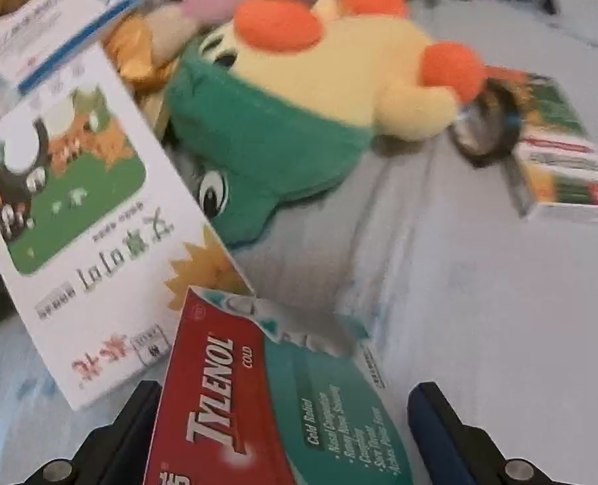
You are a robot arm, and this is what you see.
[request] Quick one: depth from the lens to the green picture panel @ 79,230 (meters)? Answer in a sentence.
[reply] From the viewpoint of this photo, the green picture panel @ 79,230 is 0.168 meters away.
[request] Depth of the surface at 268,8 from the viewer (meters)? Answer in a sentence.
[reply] Relative to the camera, the surface at 268,8 sits at a depth of 0.175 meters.
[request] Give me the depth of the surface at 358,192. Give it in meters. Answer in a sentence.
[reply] Relative to the camera, the surface at 358,192 sits at a depth of 0.232 meters.
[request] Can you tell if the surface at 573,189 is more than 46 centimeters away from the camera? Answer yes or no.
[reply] no
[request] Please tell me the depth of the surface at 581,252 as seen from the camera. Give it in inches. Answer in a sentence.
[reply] From the viewpoint of this photo, the surface at 581,252 is 8.4 inches away.
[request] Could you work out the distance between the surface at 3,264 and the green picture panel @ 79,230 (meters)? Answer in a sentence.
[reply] The real-world distance between the surface at 3,264 and the green picture panel @ 79,230 is approximately 0.048 meters.
